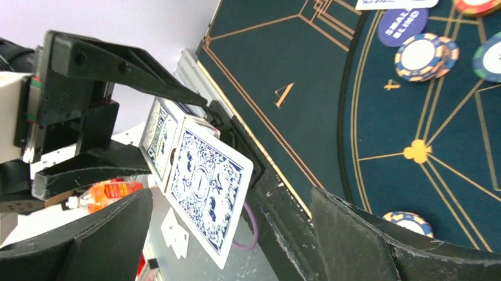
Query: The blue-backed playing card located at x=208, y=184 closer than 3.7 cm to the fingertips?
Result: Yes
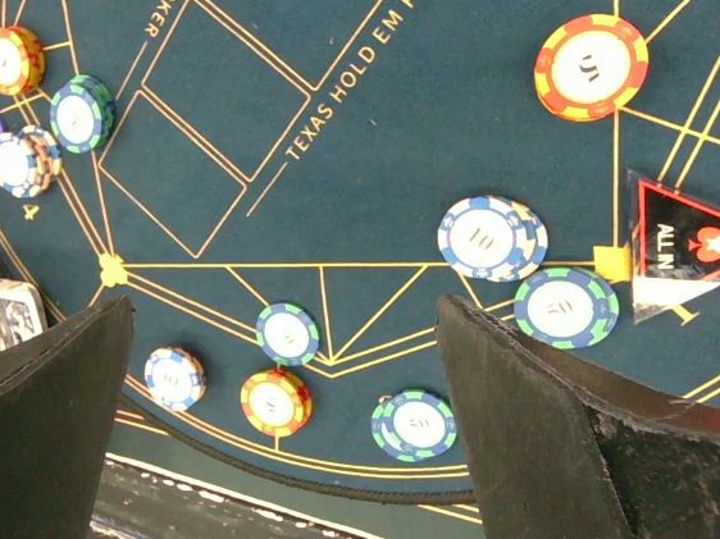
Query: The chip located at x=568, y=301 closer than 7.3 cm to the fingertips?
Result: No
